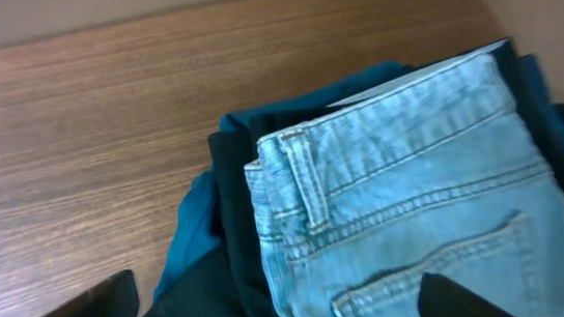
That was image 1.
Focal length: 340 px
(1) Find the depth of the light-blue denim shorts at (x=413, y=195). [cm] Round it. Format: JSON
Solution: {"result_cm": 19}
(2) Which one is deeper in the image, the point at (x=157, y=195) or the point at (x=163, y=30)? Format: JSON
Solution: {"result": "point at (x=163, y=30)"}
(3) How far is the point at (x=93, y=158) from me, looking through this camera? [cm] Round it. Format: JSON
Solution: {"result_cm": 24}
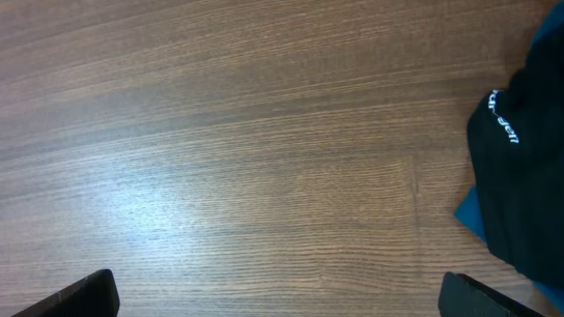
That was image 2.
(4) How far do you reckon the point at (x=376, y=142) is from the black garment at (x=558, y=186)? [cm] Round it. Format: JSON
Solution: {"result_cm": 12}
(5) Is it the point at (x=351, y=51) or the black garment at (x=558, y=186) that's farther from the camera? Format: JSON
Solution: {"result": "point at (x=351, y=51)"}
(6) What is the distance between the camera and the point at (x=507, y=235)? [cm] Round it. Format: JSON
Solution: {"result_cm": 22}
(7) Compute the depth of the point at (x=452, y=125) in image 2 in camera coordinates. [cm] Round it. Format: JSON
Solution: {"result_cm": 26}
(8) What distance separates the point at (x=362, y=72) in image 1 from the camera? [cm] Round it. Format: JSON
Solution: {"result_cm": 28}
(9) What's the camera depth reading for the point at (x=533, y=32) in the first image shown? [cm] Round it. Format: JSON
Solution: {"result_cm": 32}
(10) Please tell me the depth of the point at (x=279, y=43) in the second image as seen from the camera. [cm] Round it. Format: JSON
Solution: {"result_cm": 31}
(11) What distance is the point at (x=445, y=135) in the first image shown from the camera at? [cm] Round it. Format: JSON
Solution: {"result_cm": 19}
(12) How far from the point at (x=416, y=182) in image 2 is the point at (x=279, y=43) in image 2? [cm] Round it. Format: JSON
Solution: {"result_cm": 17}
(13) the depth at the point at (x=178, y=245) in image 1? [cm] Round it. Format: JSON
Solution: {"result_cm": 20}
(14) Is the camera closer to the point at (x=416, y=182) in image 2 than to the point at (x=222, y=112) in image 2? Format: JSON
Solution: {"result": true}
